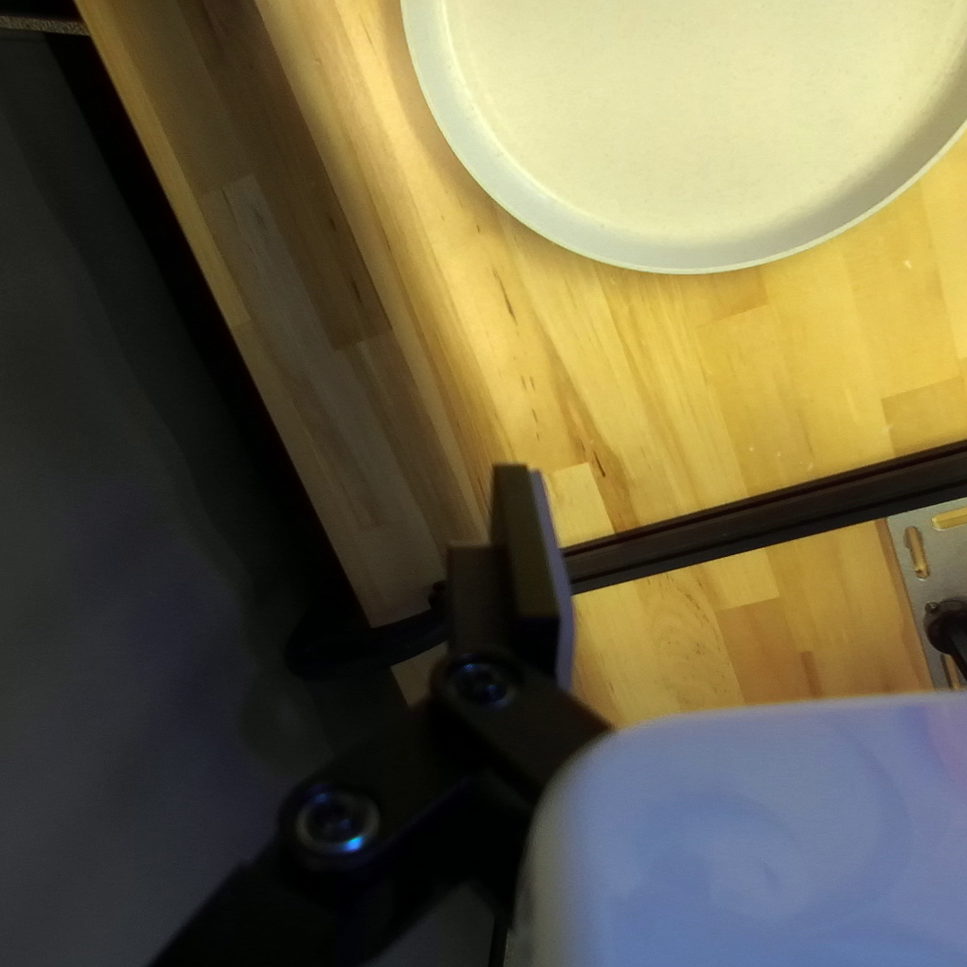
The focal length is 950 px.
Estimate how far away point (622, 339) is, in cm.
46.2
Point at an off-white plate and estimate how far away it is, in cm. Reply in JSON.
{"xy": [689, 132], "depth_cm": 41.7}
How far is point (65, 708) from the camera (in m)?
0.463
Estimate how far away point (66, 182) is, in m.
0.594
